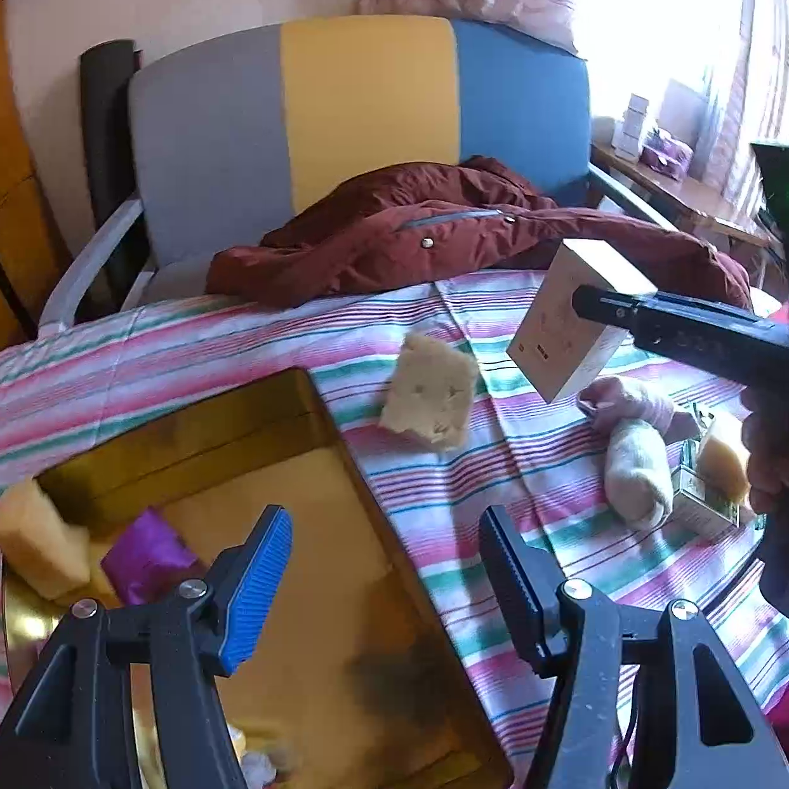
> width of the sponge located at (x=431, y=391)? Roughly is fine.
around 0.06 meters
> Along the viewing direction, how far away is the gold tray located at (x=353, y=675)? Roughly is fine.
around 0.19 meters
> Which of the pink-and-green striped cloth located at (x=78, y=409) and the sponge located at (x=431, y=391) is the camera farther from?
the pink-and-green striped cloth
